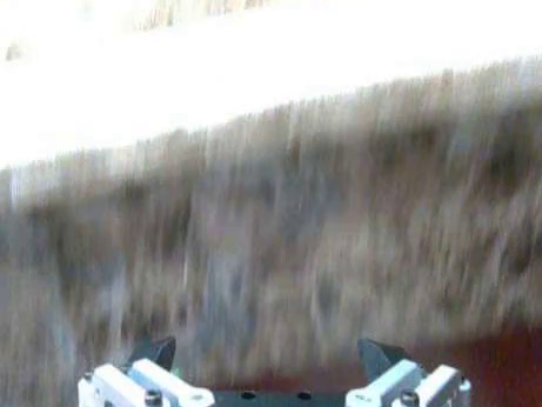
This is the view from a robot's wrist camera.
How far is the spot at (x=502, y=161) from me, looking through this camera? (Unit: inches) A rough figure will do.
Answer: 12 in.
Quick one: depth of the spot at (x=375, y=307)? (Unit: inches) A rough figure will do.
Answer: 14 in.
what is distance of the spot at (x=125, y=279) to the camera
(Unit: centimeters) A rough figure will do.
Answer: 31 cm.
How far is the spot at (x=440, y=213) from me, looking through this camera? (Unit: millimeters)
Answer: 327 mm.
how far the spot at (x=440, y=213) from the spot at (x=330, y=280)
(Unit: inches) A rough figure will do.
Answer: 4 in.
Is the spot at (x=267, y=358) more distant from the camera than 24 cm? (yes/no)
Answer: Yes.
